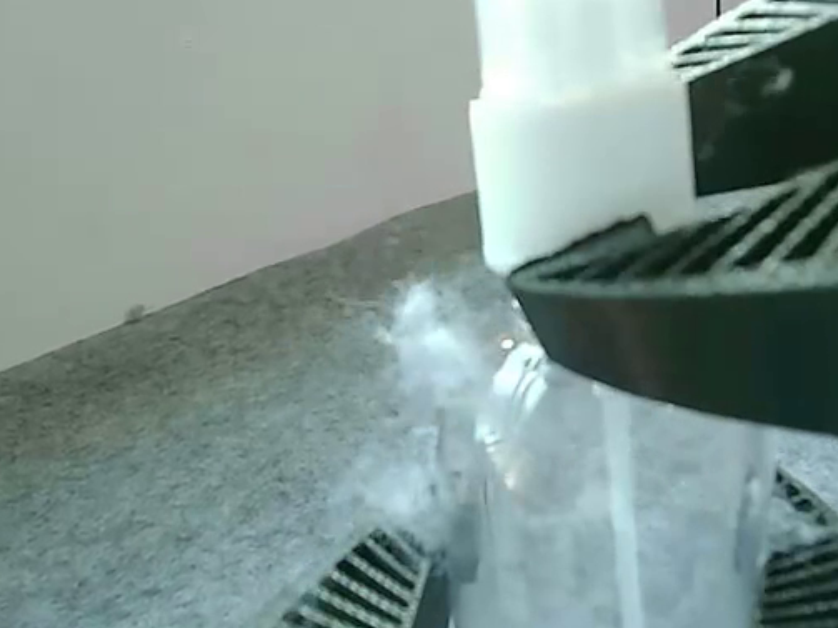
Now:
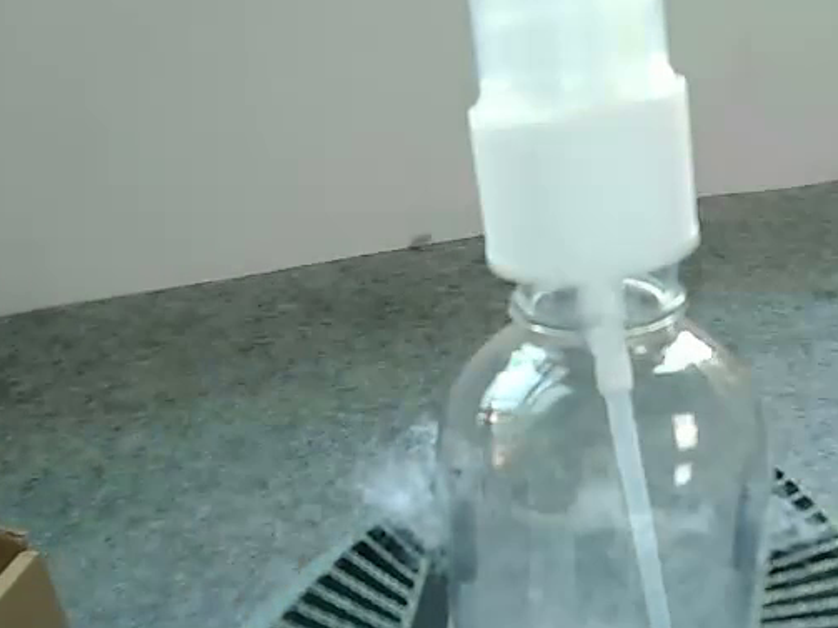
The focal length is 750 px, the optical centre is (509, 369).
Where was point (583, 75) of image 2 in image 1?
moved
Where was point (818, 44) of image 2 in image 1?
[441, 55]
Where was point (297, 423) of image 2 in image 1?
[18, 488]
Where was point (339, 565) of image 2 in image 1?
on the gripper
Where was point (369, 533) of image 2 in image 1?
on the gripper
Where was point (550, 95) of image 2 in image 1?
moved
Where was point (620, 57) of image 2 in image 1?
moved
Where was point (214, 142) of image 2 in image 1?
out of view
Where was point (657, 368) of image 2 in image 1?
moved
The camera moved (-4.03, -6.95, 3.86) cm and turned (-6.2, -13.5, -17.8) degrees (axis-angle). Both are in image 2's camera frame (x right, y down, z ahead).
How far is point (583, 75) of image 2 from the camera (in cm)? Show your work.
In image 1: it moved, so can't triangulate
Depth by eye ≈ 8.2 cm
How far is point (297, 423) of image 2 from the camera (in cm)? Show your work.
In image 1: (18, 488)
Lens distortion: small
Corrected for the turn = (18, 488) rotated by (6.2, 13.5, 17.8) degrees = (239, 286)
Parallax in y = 286 - 423 = -137 px
Pixels from centre = 286 - 369 = -83 px
Depth = (focal length * move down - pixels from centre * move ahead) / parallax = (750 * (-6.95) - (-83) * 3.86) / (-137) = (-5212.5 - (-320.38)) / (-137) = -4892.12 / (-137) = 35.7 cm
